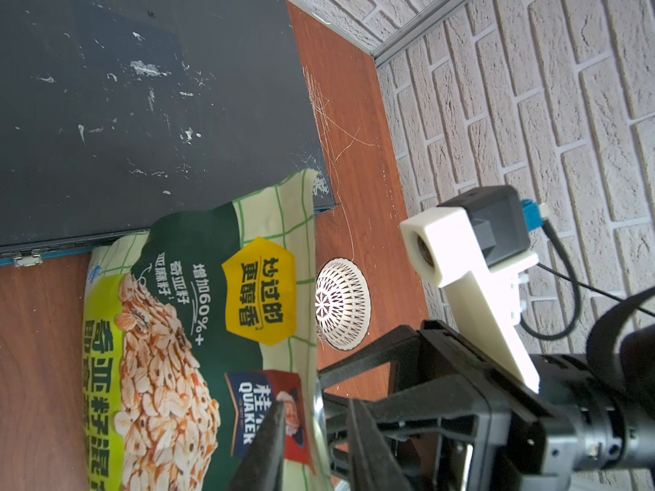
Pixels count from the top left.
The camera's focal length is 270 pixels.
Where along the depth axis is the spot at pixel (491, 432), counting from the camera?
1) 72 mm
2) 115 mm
2)
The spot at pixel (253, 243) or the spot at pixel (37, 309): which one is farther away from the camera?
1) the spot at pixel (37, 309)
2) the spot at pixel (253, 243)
1)
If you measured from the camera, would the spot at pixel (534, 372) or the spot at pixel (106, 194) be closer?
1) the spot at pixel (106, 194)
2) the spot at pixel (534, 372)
2)
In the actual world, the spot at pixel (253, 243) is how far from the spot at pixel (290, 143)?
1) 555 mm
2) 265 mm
2)
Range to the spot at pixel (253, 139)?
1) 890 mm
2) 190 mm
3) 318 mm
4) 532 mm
3)
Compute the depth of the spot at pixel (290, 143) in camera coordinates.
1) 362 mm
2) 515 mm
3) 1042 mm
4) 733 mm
1)
